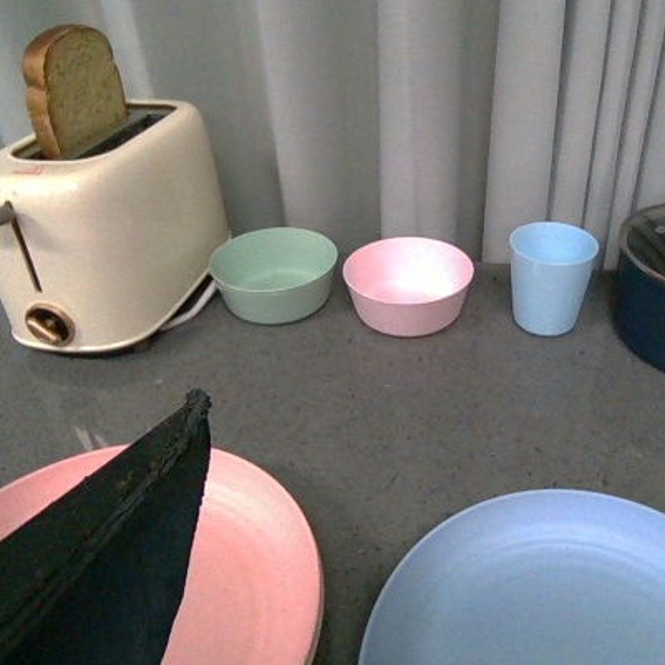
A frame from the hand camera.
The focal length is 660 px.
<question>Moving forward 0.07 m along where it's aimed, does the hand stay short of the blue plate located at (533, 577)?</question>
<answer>Yes.</answer>
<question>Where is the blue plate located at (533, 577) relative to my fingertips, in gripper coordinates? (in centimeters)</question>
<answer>Right by 5.3 cm, then down by 26.5 cm, then forward by 16.1 cm.</answer>
